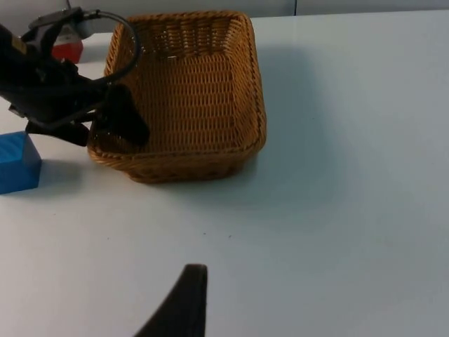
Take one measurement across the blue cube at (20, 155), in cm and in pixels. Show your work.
Actual size ≈ 6.8 cm
Edges: (20, 132), (20, 189)
Apparent size = 189 - 132 = 57 px
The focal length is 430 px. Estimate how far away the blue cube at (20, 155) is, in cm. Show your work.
Depth = focal length × actual size / apparent size = 430 × 6.8 / 57 = 51.3 cm
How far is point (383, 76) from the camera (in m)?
0.621
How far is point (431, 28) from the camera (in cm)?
69.6
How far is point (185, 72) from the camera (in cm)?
64.3
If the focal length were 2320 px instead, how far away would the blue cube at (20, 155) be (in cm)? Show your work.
Depth = focal length × actual size / apparent size = 2320 × 6.8 / 57 = 276.8 cm
